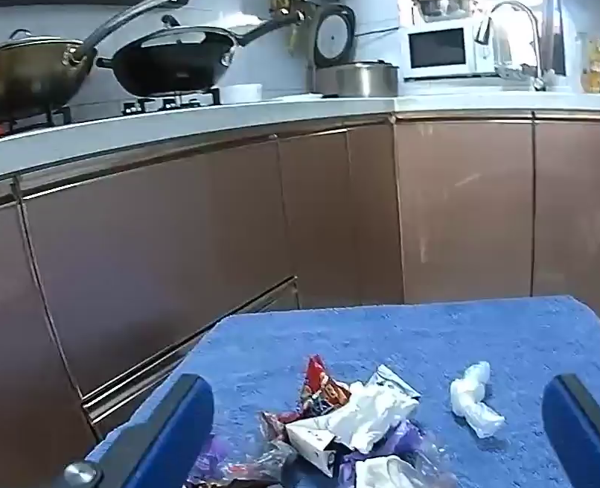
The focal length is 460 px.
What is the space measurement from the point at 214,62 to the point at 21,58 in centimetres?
47.9

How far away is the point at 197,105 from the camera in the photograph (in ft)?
3.576

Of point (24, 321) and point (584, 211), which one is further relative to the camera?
point (584, 211)

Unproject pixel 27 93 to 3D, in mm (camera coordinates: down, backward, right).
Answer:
(-264, -688, -502)

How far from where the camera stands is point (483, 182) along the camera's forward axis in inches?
50.25

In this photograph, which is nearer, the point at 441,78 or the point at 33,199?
the point at 33,199

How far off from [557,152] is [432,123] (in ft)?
1.278

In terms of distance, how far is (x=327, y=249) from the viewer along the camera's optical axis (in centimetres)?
111.6

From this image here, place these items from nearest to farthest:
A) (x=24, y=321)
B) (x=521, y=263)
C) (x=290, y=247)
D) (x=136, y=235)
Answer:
(x=24, y=321), (x=136, y=235), (x=290, y=247), (x=521, y=263)

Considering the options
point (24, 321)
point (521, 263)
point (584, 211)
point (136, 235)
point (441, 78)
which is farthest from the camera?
point (441, 78)

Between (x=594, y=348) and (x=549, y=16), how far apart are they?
1.513m

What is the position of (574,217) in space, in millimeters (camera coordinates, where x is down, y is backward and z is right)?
(-78, -1143, 782)

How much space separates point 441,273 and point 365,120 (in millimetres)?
564

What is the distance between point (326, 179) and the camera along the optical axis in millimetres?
1090

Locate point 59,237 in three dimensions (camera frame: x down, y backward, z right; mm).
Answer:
(-10, -556, -326)

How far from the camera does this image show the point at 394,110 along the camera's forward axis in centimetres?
136.3

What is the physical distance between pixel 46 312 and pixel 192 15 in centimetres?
116.1

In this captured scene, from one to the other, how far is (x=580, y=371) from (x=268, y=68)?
62.10 inches

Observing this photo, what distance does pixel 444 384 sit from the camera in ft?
1.561

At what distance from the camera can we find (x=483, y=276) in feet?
4.451

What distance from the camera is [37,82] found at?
68.2 cm

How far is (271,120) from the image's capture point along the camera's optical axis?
2.926ft

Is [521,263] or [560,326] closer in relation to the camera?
[560,326]
